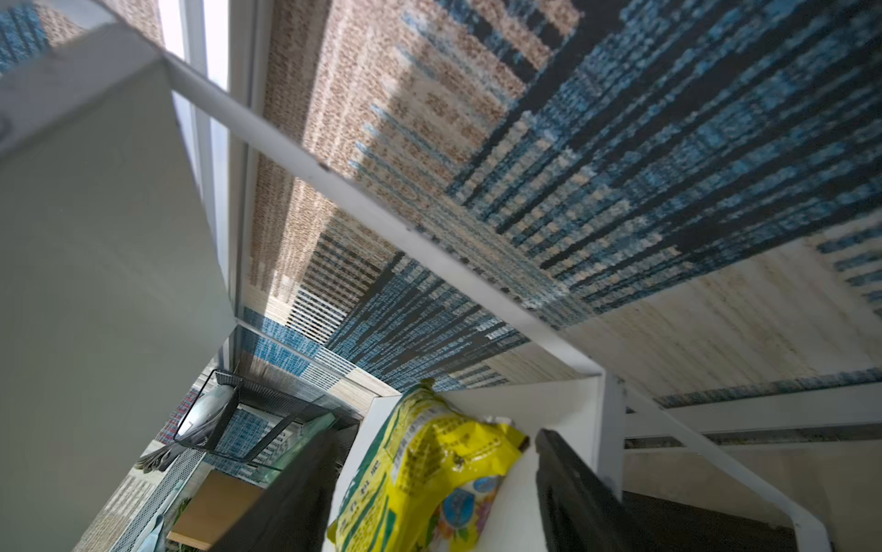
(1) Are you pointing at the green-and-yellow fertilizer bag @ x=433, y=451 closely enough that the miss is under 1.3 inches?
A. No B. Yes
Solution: B.
